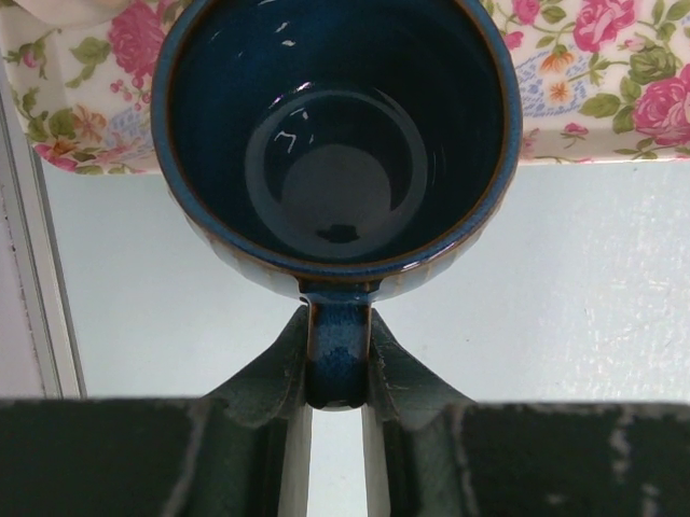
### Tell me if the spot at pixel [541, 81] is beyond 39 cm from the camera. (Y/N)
N

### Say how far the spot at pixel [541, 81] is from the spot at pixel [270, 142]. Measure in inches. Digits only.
3.8

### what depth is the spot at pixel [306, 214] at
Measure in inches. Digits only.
5.3

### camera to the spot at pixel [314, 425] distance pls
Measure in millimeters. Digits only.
218

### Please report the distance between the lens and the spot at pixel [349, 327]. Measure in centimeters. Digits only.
10.4

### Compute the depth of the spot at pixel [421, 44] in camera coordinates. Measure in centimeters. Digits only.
11.9

